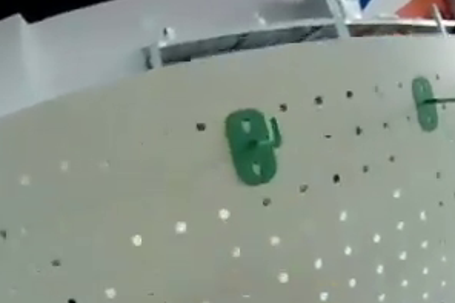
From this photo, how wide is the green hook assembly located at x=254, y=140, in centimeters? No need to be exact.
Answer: 3 cm
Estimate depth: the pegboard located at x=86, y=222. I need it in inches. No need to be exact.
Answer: 7 in
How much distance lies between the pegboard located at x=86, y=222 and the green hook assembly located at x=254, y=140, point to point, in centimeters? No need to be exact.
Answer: 11 cm
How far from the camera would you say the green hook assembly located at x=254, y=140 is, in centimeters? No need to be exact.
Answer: 19 cm
